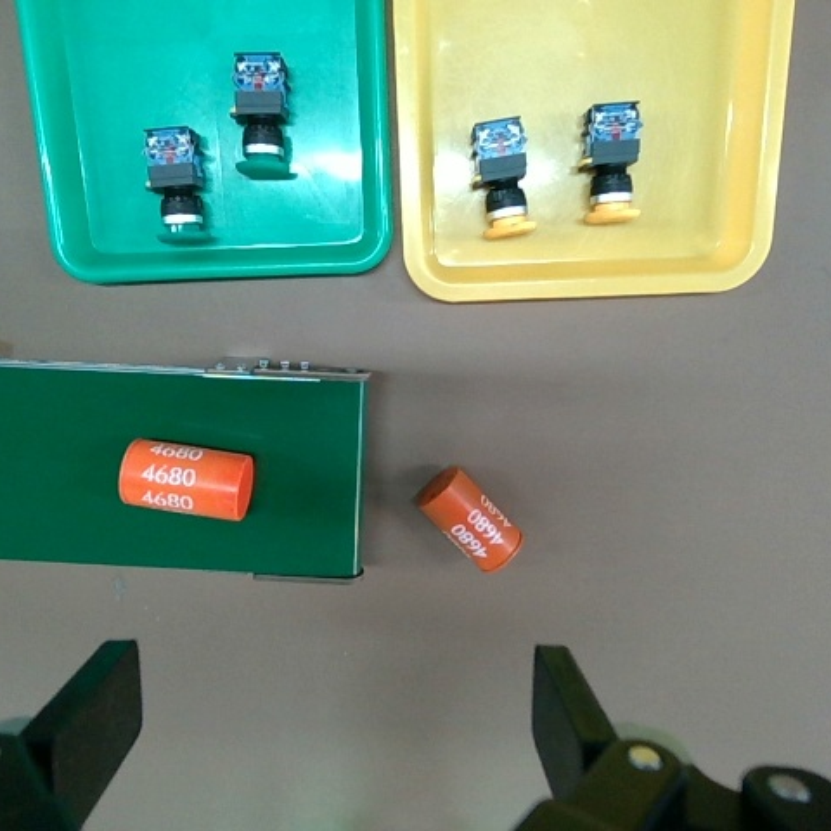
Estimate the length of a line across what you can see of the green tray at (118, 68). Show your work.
Actual span ≈ 25.0 cm
Edges: (38, 143), (386, 131)
Apparent span = √((386 - 38)² + (143 - 131)²) = 348 px
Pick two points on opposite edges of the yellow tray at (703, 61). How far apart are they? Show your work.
Actual span ≈ 26.5 cm
Edges: (400, 150), (779, 150)
Apparent span = 779 - 400 = 379 px
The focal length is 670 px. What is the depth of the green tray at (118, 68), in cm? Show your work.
Depth = focal length · actual span / apparent span = 670 · 25.0 / 348 = 48.1 cm
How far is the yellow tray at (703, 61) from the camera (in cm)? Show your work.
Depth = focal length · actual span / apparent span = 670 · 26.5 / 379 = 46.8 cm
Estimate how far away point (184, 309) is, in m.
0.53
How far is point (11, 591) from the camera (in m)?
0.59
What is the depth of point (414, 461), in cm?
55.1
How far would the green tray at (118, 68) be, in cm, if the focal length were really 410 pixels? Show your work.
Depth = focal length · actual span / apparent span = 410 · 25.0 / 348 = 29.5 cm
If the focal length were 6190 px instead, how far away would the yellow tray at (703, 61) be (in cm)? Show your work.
Depth = focal length · actual span / apparent span = 6190 · 26.5 / 379 = 432.8 cm
